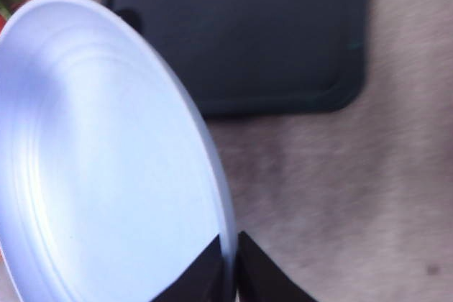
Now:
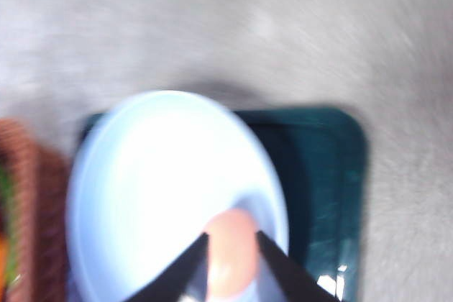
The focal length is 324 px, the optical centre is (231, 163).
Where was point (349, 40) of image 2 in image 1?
out of view
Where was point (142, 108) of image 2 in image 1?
out of view
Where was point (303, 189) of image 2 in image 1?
out of view
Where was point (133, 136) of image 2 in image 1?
out of view
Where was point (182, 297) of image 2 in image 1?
on the gripper
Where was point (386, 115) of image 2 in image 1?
out of view
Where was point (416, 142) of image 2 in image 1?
out of view
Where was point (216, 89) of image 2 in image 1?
out of view
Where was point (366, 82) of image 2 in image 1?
out of view
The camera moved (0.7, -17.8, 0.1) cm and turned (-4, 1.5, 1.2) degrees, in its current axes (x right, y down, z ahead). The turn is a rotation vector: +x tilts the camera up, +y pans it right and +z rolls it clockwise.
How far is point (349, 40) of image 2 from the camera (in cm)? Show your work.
Same point in image 1: out of view, so can't triangulate
Estimated depth ≈ 20.1 cm
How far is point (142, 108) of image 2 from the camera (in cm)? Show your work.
Same point in image 1: out of view, so can't triangulate
Estimated depth ≈ 25.2 cm
